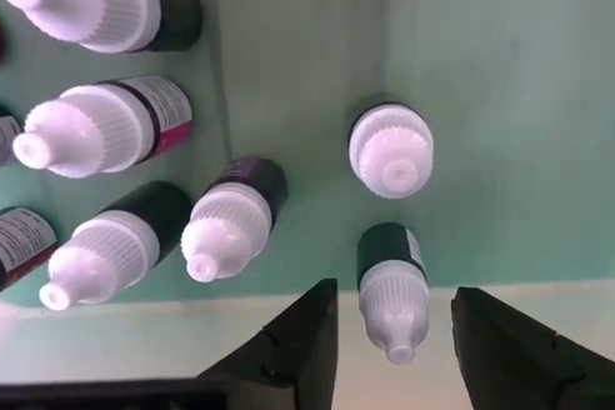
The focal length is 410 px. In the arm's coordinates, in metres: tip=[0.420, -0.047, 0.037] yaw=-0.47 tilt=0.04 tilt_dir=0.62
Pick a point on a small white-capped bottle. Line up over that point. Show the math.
Small white-capped bottle: at (391, 275)
Where the gripper would land: (400, 299)
Offset right in the picture ≈ -0.003 m
Offset up in the picture ≈ 0.011 m
Picture right, in the arm's axes = (cos(yaw), sin(yaw)) = (cos(-0.47), sin(-0.47)) = (0.892, -0.453)
Picture up, in the arm's axes = (-sin(yaw), cos(yaw)) = (0.453, 0.892)
Move = offset right · picture right + offset up · picture up = -0.003 · (0.892, -0.453) + 0.011 · (0.453, 0.892) = (0.002, 0.011) m
New position = tip + move = (0.420, -0.047) + (0.002, 0.011) = (0.422, -0.036) m
Distance to move = √(0.002² + 0.011²) = 0.011 m
Lined up before the move (within 0.02 m)? 0.011 < 0.02, so yes
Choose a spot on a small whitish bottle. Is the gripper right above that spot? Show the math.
Small whitish bottle: at (236, 211)
Where the gripper would land: (400, 299)
Offset right in the picture ≈ -0.037 m
Offset up in the picture ≈ 0.029 m
Picture right, in the arm's axes = (cos(yaw), sin(yaw)) = (cos(-0.47), sin(-0.47)) = (0.892, -0.453)
Picture up, in the arm's axes = (-sin(yaw), cos(yaw)) = (0.453, 0.892)
Move = offset right · picture right + offset up · picture up = -0.037 · (0.892, -0.453) + 0.029 · (0.453, 0.892) = (-0.020, 0.043) m
New position = tip + move = (0.420, -0.047) + (-0.020, 0.043) = (0.400, -0.004) m
Distance to move = √((-0.020)² + 0.043²) = 0.047 m
Lined up (within 0.02 m)? 0.047 ≥ 0.02, so no
